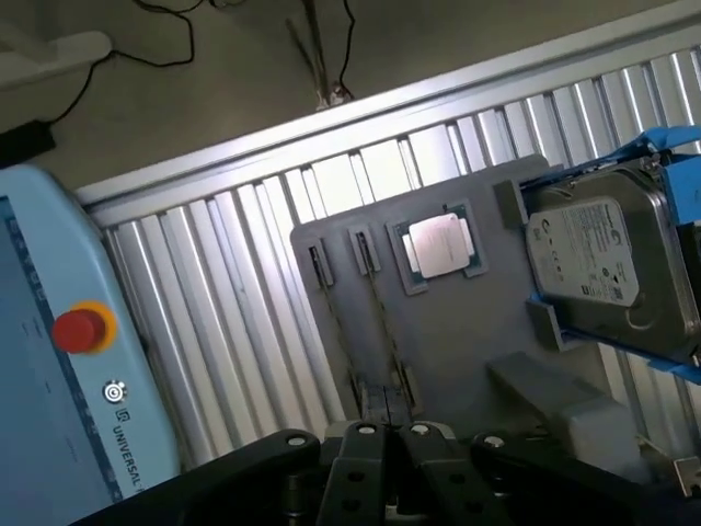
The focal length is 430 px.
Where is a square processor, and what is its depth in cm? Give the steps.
Position in the image: (438, 244)
Edges: (406, 254), (471, 236)
Size in the image = √((471 - 406)² + (254 - 236)²) = 67 px
True size ≈ 5.1 cm
Distance from the camera = focal length × true size / size in the image = 430 × 5.1 / 67 = 32.7 cm
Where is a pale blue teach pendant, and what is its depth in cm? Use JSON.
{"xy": [55, 384], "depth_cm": 30.9}
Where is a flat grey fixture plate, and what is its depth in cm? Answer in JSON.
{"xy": [460, 340], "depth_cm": 33.6}
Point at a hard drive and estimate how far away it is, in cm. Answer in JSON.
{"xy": [597, 256], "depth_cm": 24.2}
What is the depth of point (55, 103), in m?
1.17
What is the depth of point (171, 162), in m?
0.34
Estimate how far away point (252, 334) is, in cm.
34.9
